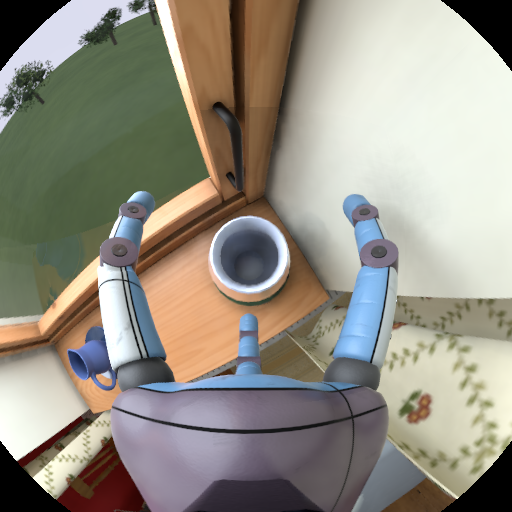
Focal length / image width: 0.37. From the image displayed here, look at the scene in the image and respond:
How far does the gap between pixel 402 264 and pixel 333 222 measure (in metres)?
0.093

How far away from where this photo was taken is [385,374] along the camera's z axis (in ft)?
0.467

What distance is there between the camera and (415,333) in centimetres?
13.4

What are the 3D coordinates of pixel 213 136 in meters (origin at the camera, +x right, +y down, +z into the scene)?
(-0.042, -0.119, 0.160)

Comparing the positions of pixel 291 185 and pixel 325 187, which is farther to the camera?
pixel 291 185

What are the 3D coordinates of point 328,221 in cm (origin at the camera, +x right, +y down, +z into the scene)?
(8.5, -4.0, 20.9)

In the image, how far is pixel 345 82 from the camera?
7.5 cm

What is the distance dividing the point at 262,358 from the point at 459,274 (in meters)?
1.137

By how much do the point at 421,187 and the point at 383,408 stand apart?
11.6 centimetres

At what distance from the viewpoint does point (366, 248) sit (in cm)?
7.3

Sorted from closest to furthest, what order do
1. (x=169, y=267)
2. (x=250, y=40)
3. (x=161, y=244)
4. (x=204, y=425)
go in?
(x=204, y=425) < (x=250, y=40) < (x=161, y=244) < (x=169, y=267)

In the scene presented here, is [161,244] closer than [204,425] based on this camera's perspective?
No

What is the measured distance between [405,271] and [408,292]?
24 mm

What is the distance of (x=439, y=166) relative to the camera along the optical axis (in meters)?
0.059

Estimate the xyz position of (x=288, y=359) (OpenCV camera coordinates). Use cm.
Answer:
(19.9, 63.3, 103.5)

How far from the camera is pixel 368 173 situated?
115 mm

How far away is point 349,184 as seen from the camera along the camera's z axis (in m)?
0.141

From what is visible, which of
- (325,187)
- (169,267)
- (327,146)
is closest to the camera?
(327,146)

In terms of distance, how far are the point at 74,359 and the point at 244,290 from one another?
0.393 m

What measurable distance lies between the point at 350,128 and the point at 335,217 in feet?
0.340

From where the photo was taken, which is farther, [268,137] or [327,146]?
[268,137]

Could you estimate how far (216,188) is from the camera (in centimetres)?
28.4

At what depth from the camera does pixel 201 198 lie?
0.279 m
